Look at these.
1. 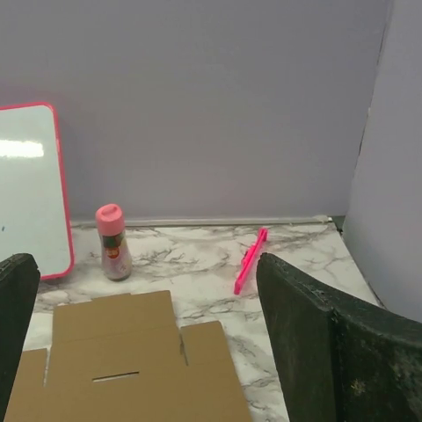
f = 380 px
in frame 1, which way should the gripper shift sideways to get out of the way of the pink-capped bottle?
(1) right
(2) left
1

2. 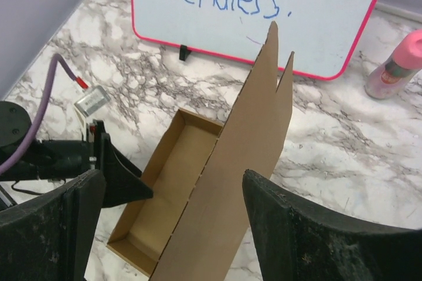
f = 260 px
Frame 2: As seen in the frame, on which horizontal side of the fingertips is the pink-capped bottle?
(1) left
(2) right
2

